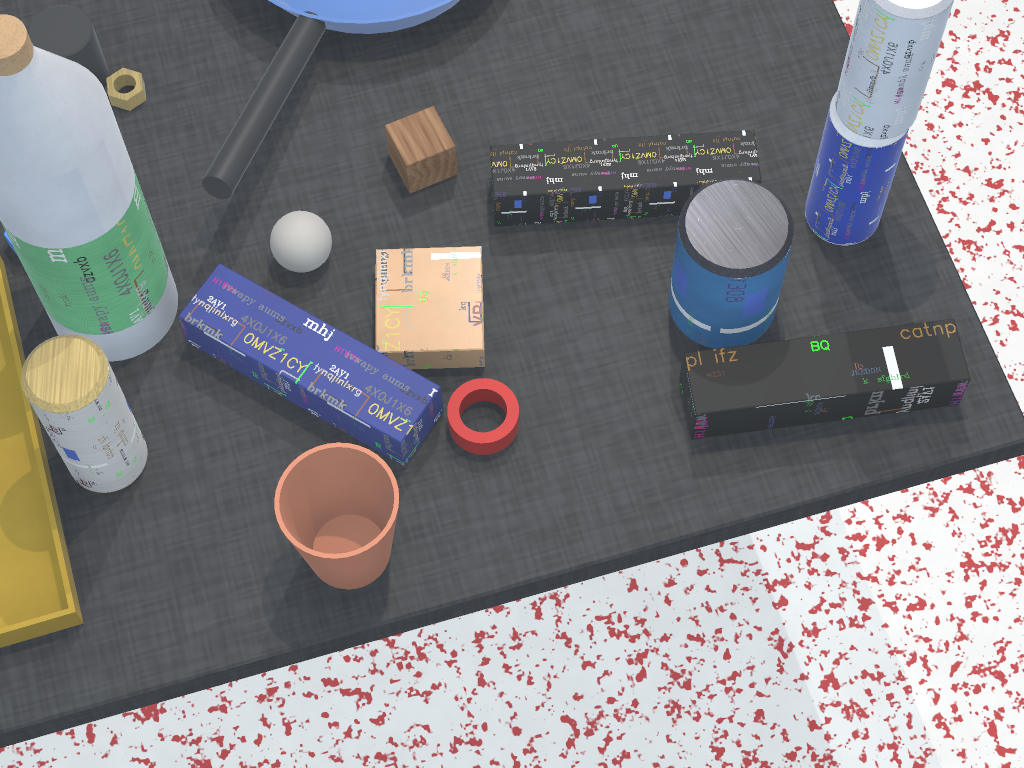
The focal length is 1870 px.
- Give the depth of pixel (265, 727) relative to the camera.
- 1.94 metres
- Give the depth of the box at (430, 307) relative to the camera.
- 1.27 metres
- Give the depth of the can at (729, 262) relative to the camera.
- 1.19 metres
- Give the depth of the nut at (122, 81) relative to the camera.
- 1.38 metres
